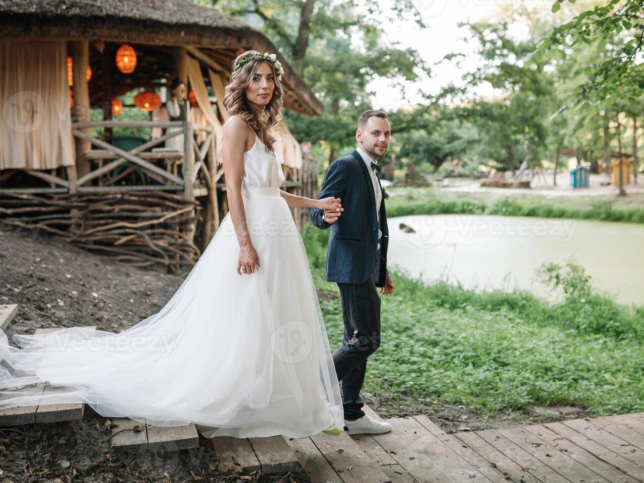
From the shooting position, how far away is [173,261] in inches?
306

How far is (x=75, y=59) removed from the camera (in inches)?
305

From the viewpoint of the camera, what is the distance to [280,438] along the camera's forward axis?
2595mm

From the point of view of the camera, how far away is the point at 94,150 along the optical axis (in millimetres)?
7647

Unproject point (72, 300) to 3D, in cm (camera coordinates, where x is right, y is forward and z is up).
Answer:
(-216, 496, -52)

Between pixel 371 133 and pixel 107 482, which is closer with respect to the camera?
pixel 107 482

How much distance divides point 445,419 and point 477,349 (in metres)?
1.48

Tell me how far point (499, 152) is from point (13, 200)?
2631 centimetres

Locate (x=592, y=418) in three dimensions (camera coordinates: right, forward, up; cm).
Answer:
(179, 375, -117)

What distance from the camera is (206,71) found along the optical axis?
1059 cm

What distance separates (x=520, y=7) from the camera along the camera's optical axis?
20746 millimetres

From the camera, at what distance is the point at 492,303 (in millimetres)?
7634

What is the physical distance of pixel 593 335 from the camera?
6.19m

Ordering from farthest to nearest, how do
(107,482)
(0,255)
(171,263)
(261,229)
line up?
(171,263), (0,255), (261,229), (107,482)

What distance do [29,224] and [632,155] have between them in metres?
22.6

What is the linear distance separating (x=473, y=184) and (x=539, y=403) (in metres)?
25.4

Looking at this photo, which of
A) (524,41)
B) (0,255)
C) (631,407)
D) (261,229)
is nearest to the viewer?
(261,229)

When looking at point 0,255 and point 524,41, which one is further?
point 524,41

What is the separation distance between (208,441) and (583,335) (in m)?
5.08

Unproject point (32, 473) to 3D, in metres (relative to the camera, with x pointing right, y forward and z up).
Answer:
(-1.11, 2.20, -0.89)

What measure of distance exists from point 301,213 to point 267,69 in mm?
12009

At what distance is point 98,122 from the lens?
757 centimetres
